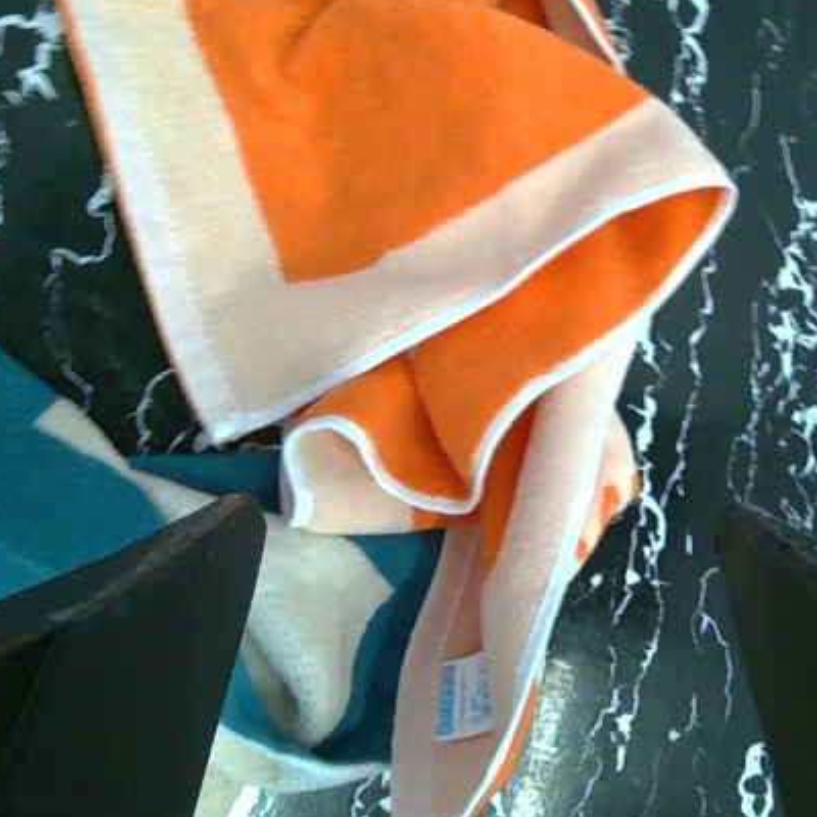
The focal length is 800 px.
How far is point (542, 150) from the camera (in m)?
0.321
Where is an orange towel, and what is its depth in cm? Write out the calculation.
Pixel: (411, 215)
Edges: (193, 401), (718, 164)
Size in the image = sqrt((718 - 193)^2 + (401 - 164)^2) = 576 px
Actual size ≈ 22.5 cm
Distance = focal length * actual size / size in the image = 800 * 22.5 / 576 = 31.2 cm
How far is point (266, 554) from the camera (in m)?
0.280
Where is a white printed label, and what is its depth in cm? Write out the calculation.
Pixel: (462, 695)
Edges: (457, 661), (465, 738)
Size in the image = sqrt((465 - 457)^2 + (738 - 661)^2) = 77 px
Actual size ≈ 2.9 cm
Distance = focal length * actual size / size in the image = 800 * 2.9 / 77 = 30.1 cm
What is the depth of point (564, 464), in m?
0.295
